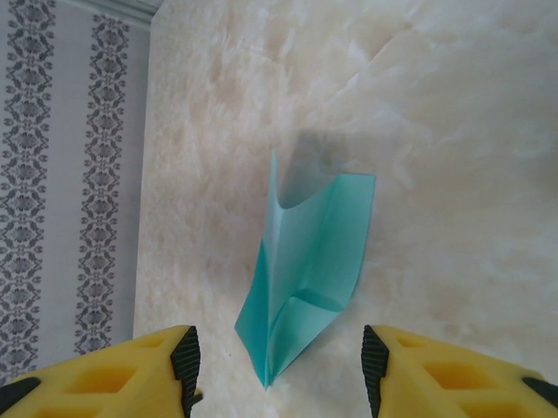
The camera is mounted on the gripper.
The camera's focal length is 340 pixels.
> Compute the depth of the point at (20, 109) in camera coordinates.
Approx. 63.5 centimetres.
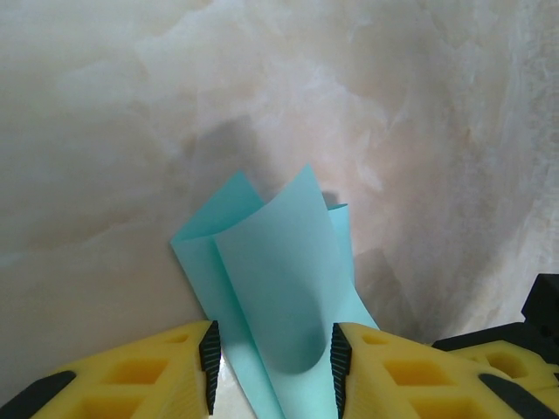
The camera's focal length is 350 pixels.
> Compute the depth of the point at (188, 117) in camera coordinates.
Approx. 8.8 centimetres.
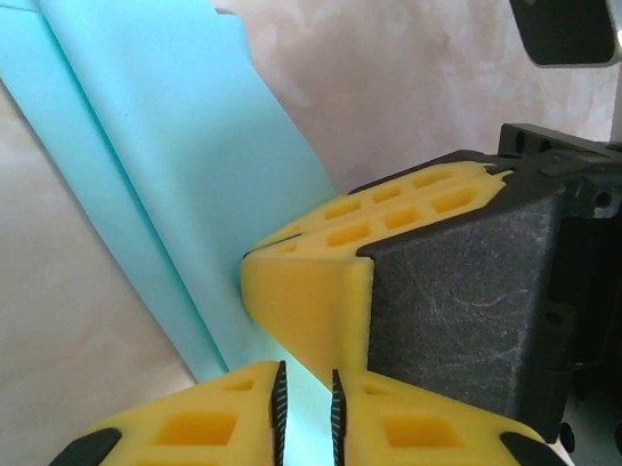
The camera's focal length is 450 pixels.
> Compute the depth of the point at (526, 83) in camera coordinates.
Approx. 22.6 centimetres.
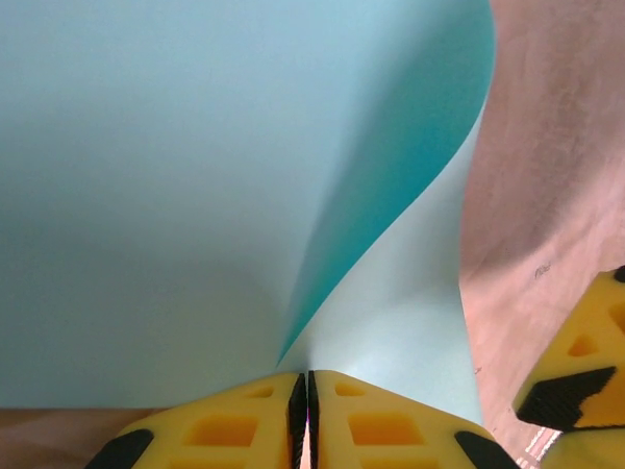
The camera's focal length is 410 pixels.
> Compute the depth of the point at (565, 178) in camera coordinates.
Approx. 16.1 centimetres.
